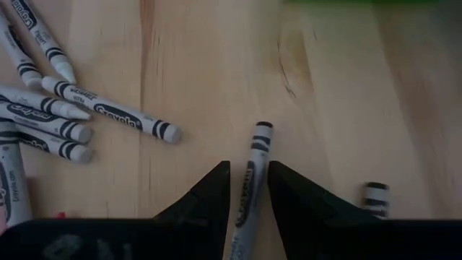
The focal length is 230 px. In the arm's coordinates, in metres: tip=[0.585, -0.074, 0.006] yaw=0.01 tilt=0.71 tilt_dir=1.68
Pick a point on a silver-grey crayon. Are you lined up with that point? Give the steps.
Silver-grey crayon: at (248, 180)
Where the gripper would land if lowered straight down: (254, 172)
Offset right in the image ~ -0.002 m
Offset up in the image ~ -0.004 m
Image right, in the arm's axes = (cos(yaw), sin(yaw)) = (cos(0.01), sin(0.01)) = (1.000, 0.010)
Image up, in the arm's axes = (-sin(yaw), cos(yaw)) = (-0.010, 1.000)
Move = offset right * image right + offset up * image up = -0.002 * (1.000, 0.010) + (-0.004) * (-0.010, 1.000) = (-0.002, -0.004) m
Target = tip + move = (0.585, -0.074) + (-0.002, -0.004) = (0.583, -0.078) m
Length of the move = sqrt((-0.002)**2 + (-0.004)**2) = 0.004 m
Lined up (within 0.02 m)? 0.004 < 0.02, so yes
